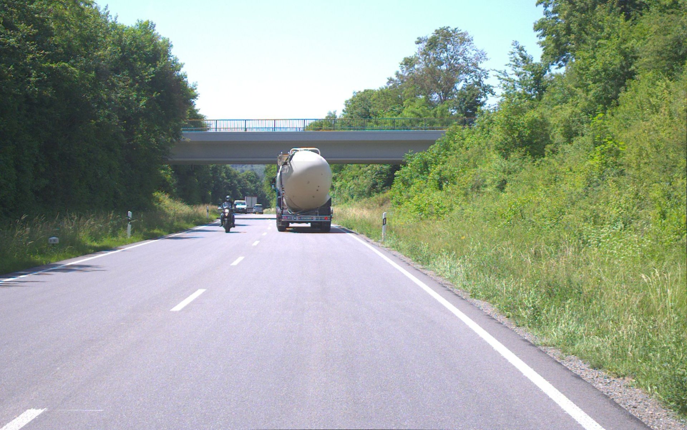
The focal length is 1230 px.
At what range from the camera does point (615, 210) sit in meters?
31.3

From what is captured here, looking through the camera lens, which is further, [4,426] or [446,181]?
[446,181]

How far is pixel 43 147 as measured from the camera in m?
46.1

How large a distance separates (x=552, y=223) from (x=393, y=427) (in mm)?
28744

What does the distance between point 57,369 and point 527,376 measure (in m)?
4.19

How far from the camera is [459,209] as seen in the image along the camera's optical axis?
6217 centimetres

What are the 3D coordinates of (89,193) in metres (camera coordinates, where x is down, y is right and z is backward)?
(-0.78, -11.52, -56.02)

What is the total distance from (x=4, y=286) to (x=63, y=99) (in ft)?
95.2

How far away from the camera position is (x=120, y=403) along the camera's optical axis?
353 inches

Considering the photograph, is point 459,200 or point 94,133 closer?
point 94,133

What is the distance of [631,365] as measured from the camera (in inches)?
438

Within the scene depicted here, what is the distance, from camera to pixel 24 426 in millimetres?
8061

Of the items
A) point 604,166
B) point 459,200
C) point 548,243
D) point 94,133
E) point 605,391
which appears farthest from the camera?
point 459,200

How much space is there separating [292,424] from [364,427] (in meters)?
0.51

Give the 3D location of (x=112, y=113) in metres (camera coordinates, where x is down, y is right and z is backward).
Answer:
(-4.19, -9.89, -53.12)

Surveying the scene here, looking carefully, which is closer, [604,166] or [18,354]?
[18,354]

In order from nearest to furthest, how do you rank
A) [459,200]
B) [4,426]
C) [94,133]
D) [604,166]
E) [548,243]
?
1. [4,426]
2. [548,243]
3. [604,166]
4. [94,133]
5. [459,200]

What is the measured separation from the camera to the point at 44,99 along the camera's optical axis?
48767 mm

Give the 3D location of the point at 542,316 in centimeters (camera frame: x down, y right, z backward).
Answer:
(127, 242, -1476)

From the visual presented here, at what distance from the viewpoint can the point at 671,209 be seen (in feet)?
85.1

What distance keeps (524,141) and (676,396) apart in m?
46.5

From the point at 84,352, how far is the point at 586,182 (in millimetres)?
26587

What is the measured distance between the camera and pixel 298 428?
807cm
